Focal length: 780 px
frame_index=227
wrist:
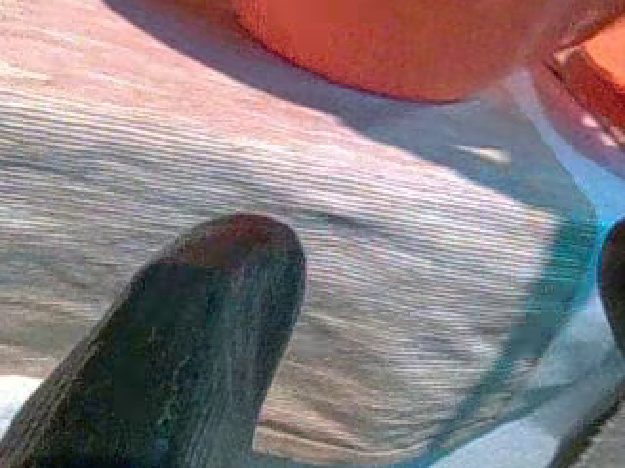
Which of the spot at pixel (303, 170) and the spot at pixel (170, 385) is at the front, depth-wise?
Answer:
the spot at pixel (170, 385)
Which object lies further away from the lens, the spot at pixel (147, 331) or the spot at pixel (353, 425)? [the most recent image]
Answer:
the spot at pixel (353, 425)
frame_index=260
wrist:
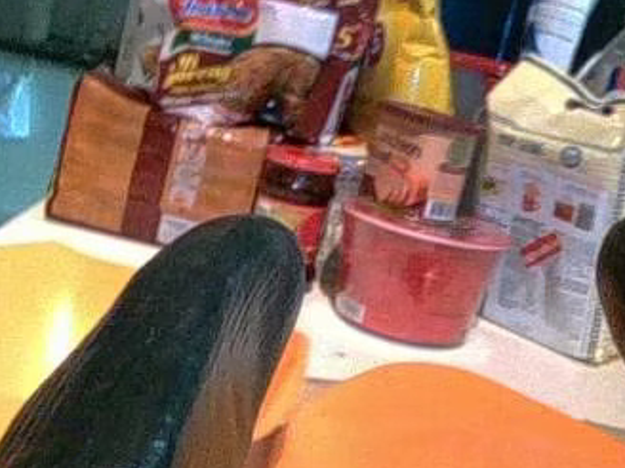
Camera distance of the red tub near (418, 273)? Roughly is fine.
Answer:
approx. 53 centimeters
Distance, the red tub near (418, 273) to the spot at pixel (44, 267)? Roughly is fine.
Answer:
approx. 25 centimeters
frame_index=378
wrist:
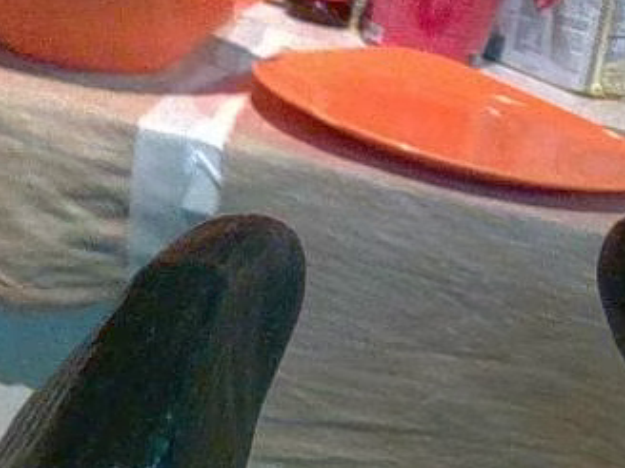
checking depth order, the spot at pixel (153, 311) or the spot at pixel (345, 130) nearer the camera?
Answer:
the spot at pixel (153, 311)
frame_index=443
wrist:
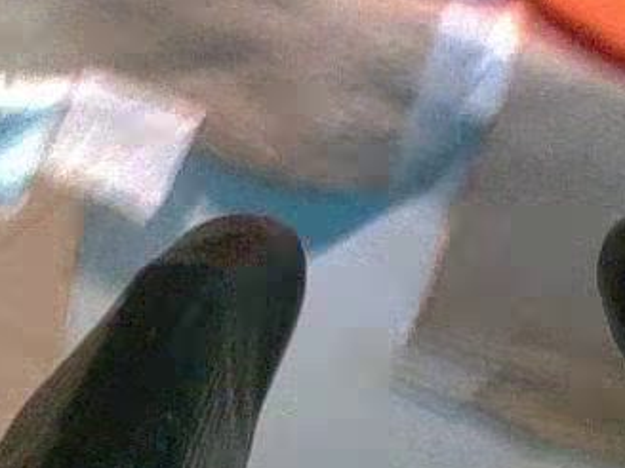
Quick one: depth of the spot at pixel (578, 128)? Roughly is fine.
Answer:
approx. 33 centimeters
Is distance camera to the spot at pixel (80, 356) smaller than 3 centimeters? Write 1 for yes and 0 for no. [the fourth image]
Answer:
0
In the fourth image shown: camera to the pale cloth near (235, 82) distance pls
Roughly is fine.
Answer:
approx. 36 centimeters
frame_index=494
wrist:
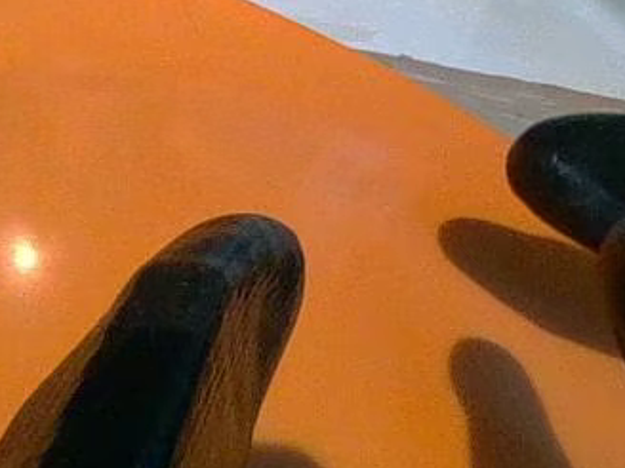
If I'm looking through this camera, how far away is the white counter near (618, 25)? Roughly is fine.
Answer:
approx. 35 centimeters
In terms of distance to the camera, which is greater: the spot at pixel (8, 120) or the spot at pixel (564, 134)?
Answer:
the spot at pixel (8, 120)
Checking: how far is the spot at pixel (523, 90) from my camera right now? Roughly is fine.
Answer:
approx. 28 centimeters
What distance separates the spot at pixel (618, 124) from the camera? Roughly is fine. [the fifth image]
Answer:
approx. 14 centimeters
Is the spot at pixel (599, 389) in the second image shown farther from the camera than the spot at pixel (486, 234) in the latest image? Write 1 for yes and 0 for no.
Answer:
1
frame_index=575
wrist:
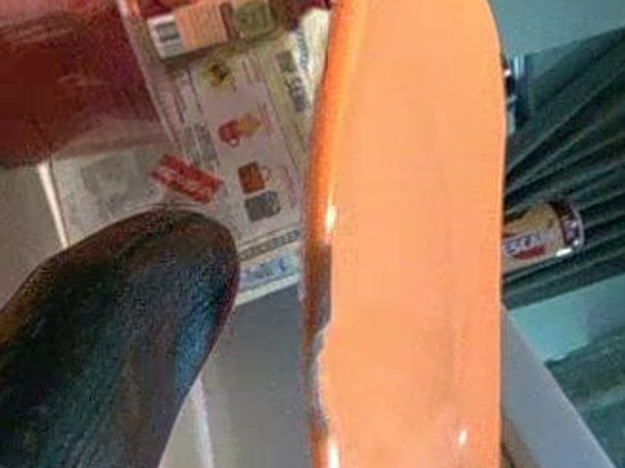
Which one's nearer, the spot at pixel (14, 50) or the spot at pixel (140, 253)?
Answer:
the spot at pixel (140, 253)
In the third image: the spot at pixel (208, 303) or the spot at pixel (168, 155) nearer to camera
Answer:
the spot at pixel (208, 303)
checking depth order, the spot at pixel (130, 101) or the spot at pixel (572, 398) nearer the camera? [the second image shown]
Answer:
the spot at pixel (572, 398)
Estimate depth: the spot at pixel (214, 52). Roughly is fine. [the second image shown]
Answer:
approx. 60 centimeters
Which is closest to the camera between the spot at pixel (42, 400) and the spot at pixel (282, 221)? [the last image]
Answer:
the spot at pixel (42, 400)
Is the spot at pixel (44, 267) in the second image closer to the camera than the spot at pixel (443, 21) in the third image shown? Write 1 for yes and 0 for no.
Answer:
1
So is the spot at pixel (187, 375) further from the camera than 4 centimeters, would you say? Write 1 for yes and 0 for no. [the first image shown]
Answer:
1
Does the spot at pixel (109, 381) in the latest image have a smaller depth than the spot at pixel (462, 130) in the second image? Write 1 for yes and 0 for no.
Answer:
1
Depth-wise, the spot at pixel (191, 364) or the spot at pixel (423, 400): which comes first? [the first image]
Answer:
the spot at pixel (191, 364)
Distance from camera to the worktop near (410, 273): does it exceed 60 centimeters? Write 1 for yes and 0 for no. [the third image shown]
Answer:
0
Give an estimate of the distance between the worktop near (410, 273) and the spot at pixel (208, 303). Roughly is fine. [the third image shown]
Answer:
approx. 28 centimeters
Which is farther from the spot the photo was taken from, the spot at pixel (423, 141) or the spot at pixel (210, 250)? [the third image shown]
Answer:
the spot at pixel (423, 141)
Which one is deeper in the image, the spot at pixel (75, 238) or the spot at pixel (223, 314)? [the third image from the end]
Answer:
the spot at pixel (75, 238)
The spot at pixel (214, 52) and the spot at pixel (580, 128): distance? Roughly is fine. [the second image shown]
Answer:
approx. 29 centimeters
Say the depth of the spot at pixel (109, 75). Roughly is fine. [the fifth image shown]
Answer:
approx. 19 centimeters
